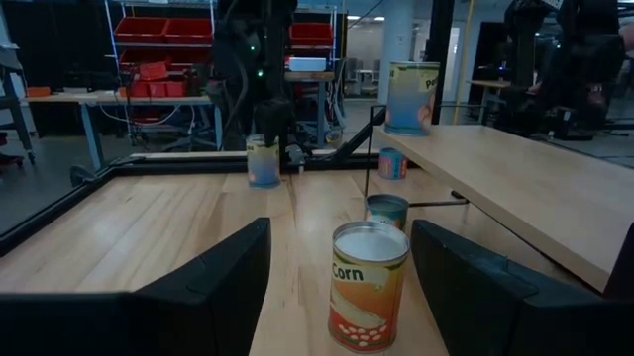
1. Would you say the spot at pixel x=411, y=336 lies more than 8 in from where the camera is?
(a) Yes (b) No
(a) Yes
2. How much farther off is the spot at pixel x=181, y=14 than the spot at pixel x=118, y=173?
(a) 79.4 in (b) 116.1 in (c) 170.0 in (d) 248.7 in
(b) 116.1 in
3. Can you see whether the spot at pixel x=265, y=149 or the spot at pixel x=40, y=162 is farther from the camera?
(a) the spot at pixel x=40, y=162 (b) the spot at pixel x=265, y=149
(a) the spot at pixel x=40, y=162
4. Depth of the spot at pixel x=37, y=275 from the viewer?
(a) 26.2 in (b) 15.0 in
(b) 15.0 in
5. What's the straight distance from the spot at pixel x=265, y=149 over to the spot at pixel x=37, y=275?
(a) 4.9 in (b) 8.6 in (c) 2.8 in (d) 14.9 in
(d) 14.9 in
